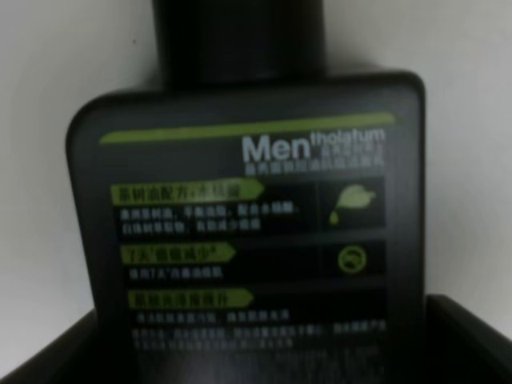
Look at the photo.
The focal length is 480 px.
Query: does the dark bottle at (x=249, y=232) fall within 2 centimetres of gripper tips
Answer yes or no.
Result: no
